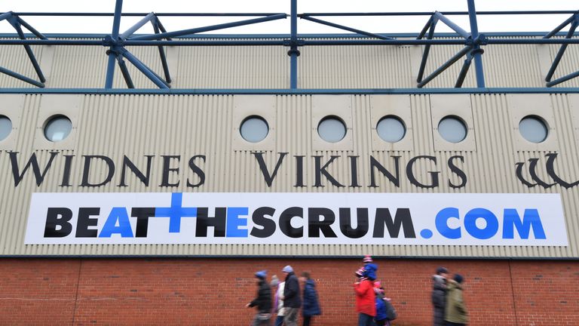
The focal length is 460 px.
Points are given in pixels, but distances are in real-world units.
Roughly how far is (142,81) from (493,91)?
15.0m

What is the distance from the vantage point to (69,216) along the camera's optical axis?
467 inches

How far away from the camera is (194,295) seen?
11.4 meters

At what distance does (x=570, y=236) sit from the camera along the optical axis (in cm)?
1156

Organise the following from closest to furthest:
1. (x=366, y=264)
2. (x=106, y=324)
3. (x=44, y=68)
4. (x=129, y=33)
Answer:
(x=366, y=264)
(x=106, y=324)
(x=129, y=33)
(x=44, y=68)

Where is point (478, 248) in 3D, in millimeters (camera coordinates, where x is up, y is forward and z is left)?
(-2146, 11492, -4736)

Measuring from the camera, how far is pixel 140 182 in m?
12.2

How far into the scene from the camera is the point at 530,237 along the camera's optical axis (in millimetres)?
11531

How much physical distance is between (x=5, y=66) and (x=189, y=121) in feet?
47.2

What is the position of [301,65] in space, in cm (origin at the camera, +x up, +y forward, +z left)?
(446, 2092, -57)

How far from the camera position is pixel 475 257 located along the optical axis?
11.4 m

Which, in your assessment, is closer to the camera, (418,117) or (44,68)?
(418,117)

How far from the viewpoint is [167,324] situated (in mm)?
11164

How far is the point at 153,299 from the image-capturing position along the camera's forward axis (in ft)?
37.2

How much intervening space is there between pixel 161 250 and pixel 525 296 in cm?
912

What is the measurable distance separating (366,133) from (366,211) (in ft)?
7.19

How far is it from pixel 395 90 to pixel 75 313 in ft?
33.4

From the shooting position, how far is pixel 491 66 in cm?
2111

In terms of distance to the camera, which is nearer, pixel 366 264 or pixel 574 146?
pixel 366 264

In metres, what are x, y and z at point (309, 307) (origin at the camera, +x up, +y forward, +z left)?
(-3.03, 9.62, -0.42)

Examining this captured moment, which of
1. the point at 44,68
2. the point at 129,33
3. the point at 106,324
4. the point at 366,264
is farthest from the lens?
the point at 44,68

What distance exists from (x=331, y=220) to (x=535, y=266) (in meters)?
5.20

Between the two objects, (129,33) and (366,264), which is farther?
(129,33)
